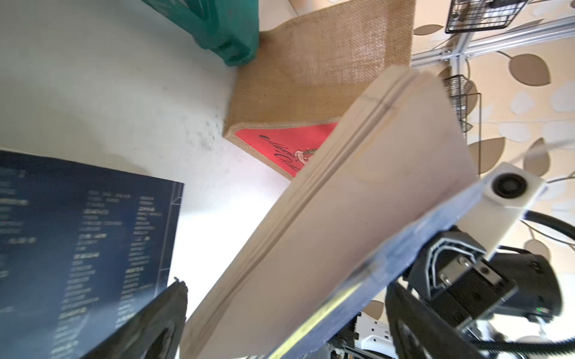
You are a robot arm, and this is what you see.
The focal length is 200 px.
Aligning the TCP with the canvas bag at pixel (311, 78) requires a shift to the right.
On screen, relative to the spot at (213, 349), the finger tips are higher.
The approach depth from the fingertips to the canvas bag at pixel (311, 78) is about 25.4 cm.
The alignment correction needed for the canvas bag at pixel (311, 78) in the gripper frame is 3.5 cm to the right and 7.9 cm up.
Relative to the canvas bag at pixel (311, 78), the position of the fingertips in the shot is lower.
